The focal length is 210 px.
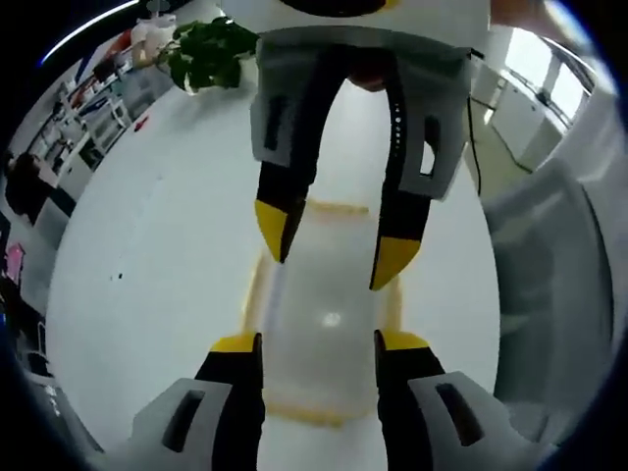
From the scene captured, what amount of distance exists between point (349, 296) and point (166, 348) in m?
0.25

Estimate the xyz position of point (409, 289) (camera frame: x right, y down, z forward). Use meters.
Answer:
(0.104, 0.062, 0.219)

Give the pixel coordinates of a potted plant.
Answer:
[206,49]

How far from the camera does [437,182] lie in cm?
7.8

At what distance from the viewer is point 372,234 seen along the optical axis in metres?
0.25

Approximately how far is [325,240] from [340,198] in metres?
0.07

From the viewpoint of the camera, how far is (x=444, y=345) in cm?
18.5

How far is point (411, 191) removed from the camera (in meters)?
0.08

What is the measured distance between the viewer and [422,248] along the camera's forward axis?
24.1cm

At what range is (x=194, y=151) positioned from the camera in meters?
0.35

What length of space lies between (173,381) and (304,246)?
0.26 meters

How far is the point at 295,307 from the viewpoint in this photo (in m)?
0.22

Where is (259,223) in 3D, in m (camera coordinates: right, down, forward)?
(-0.036, -0.008, 0.120)

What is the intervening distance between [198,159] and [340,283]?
347 mm

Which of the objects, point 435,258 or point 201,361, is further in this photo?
point 435,258

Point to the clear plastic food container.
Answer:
(329,324)

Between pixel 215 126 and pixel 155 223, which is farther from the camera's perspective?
pixel 215 126

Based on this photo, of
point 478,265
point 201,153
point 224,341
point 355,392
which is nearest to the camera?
point 224,341

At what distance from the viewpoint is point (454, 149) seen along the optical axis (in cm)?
6.8
